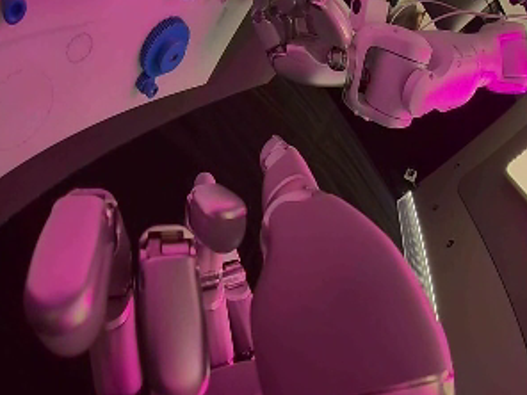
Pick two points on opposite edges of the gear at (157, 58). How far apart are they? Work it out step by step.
Actual size ≈ 7.8 cm
Opposite edges: (137, 88), (183, 20)
Apparent size = sqrt((183 - 137)^2 + (88 - 20)^2) = 82 px
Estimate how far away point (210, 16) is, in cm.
25.1
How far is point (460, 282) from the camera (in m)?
1.49
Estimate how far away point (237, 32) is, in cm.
33.9
